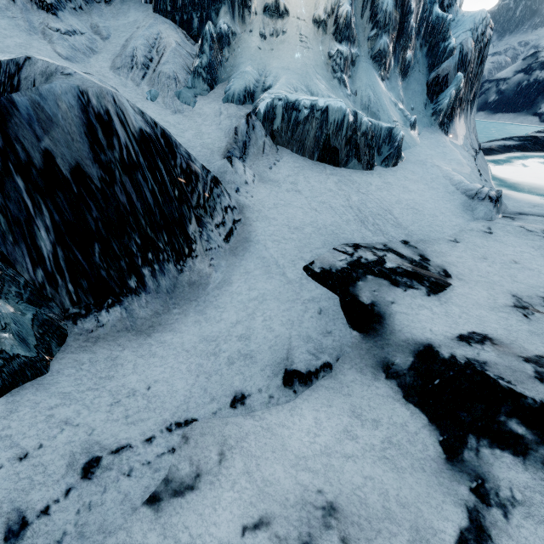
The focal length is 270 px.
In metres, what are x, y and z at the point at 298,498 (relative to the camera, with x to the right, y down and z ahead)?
(0.25, 2.12, 2.54)

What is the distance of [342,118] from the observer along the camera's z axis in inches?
265

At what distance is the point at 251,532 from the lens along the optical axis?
2.35 m

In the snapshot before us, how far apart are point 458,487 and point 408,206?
609 centimetres

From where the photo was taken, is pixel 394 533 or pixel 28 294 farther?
pixel 28 294

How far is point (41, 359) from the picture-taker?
298cm

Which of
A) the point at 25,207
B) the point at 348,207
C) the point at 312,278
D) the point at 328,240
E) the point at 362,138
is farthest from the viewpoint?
the point at 362,138

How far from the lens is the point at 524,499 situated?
2.41 metres

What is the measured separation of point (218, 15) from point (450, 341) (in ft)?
34.4

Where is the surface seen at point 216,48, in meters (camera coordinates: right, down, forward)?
(-1.55, -6.25, 7.59)

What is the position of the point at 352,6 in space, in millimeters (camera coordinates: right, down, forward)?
(2628, -8690, 8898)

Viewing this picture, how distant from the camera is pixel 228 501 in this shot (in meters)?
2.54

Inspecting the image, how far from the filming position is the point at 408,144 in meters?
9.66

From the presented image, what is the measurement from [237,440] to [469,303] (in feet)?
13.5

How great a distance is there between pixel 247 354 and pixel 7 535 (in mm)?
2589

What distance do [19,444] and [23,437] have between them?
62 mm

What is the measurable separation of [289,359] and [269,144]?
5663mm

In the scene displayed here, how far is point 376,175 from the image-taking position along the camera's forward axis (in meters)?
7.69

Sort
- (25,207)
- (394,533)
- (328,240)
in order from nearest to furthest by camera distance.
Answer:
(394,533), (25,207), (328,240)

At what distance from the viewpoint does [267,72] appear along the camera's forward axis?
8117 millimetres

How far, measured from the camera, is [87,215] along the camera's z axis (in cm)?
328

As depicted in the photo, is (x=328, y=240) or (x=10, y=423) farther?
(x=328, y=240)

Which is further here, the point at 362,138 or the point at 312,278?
the point at 362,138
